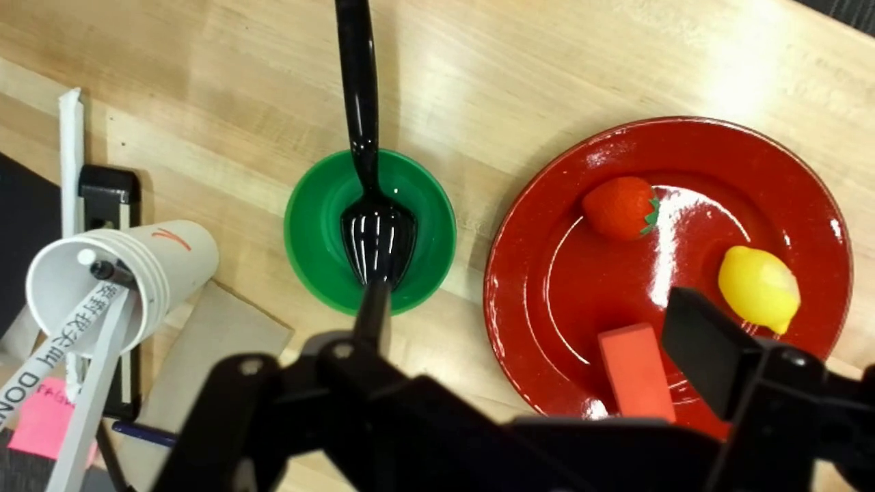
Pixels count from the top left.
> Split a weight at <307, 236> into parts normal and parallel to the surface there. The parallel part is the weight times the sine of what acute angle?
~56 deg
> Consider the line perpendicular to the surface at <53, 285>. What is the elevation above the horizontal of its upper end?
~23 deg
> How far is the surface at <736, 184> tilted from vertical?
~62 deg
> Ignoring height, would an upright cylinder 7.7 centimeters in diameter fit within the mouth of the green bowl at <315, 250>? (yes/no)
yes
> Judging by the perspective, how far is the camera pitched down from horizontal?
~75 deg
